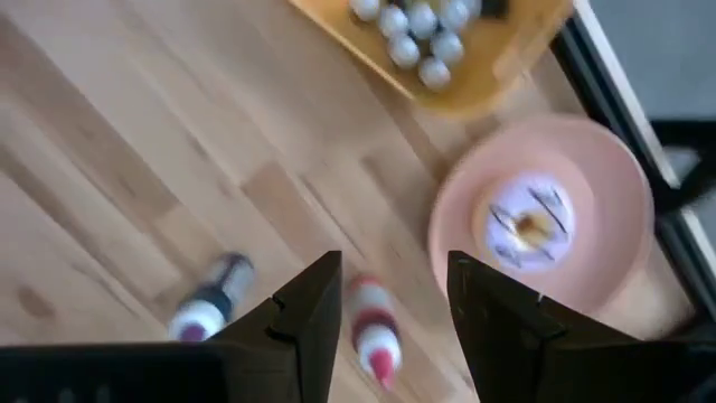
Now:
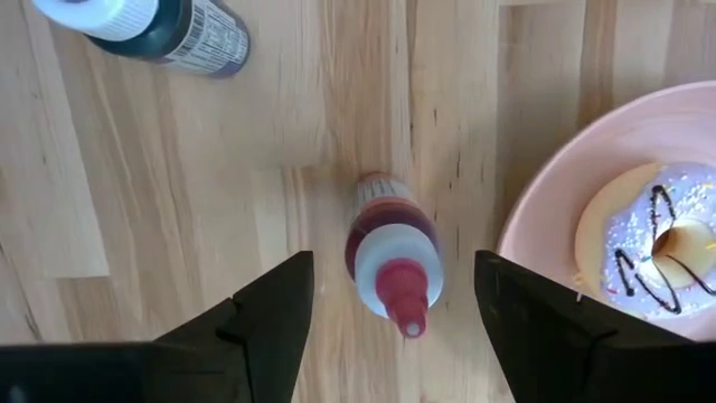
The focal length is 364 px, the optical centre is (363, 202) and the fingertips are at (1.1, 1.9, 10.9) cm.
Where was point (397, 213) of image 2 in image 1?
[375, 314]
